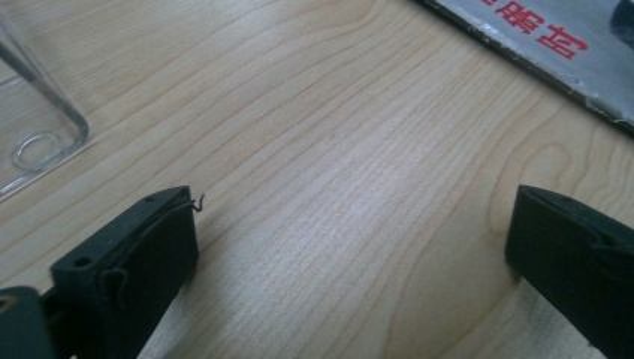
What's the distance to the magazine seen at [554, 45] from the camera position? A rough figure will do. Reply in plain English.
Answer: That's 13 centimetres.
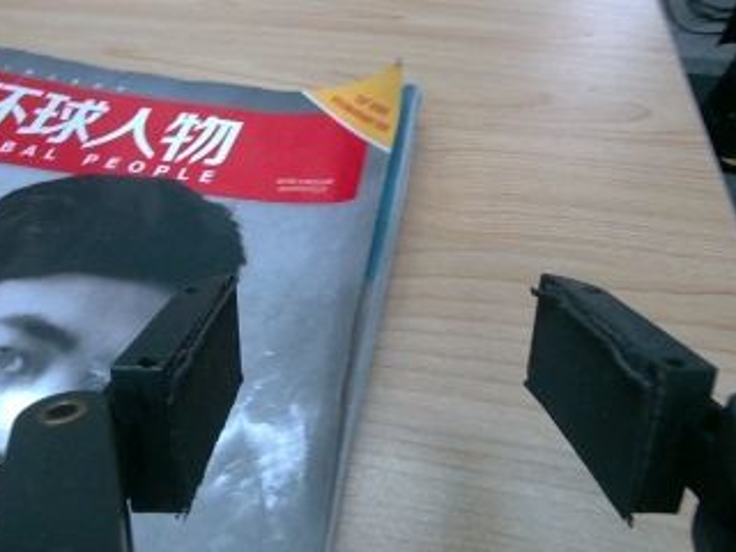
What's the distance to the magazine seen at [146, 217] from the camera position? A rough figure will do. Reply in plain English.
Answer: That's 18 centimetres.
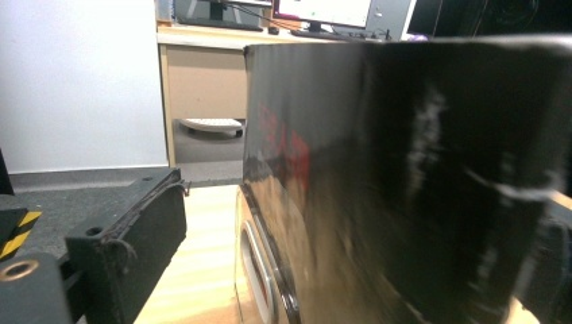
What's the distance to the surface at [50, 235] from the camera position? A rough figure will do. Reply in plain English.
Answer: That's 114 centimetres.
